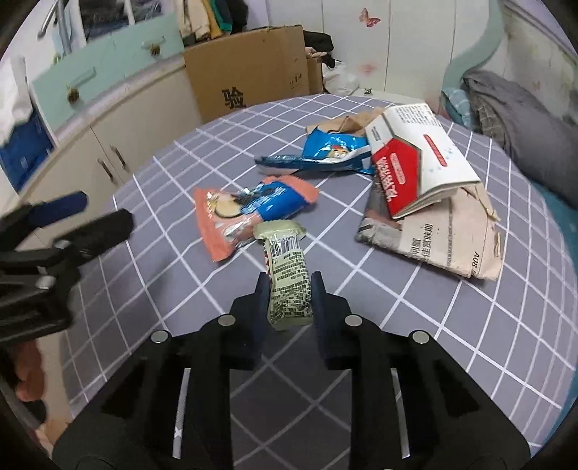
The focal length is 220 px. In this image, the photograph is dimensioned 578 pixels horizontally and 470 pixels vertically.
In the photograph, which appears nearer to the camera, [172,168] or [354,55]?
[172,168]

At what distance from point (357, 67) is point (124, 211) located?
57.45 inches

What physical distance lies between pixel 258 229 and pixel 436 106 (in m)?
1.521

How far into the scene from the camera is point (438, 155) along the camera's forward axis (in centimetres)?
11.6

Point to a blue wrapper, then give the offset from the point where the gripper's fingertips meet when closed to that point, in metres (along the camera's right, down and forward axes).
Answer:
[325,156], offset (0.030, -0.095, 0.060)

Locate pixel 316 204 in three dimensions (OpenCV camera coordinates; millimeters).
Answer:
(20, -14, 168)

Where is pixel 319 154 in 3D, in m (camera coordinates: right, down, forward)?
(0.026, -0.060, 0.190)

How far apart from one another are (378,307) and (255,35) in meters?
0.835

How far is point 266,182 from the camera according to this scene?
0.176 m

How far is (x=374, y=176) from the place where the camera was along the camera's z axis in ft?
0.596

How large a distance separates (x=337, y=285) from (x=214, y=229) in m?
0.086

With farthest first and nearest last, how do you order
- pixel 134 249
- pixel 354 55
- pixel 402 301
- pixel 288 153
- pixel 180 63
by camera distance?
pixel 354 55
pixel 180 63
pixel 288 153
pixel 134 249
pixel 402 301

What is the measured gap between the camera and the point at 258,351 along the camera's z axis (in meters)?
0.067

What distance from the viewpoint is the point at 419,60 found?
88.3 centimetres

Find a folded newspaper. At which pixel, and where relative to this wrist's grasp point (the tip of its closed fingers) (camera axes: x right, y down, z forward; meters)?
[444, 239], offset (0.098, -0.026, -0.012)

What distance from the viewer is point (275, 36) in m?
0.563

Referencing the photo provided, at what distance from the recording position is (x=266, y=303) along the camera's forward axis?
0.095m

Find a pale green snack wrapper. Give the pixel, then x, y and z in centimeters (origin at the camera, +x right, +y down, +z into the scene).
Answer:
(287,275), at (-0.1, 3.0, 12.4)

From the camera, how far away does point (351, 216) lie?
157 millimetres

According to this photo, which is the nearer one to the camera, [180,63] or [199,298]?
[199,298]
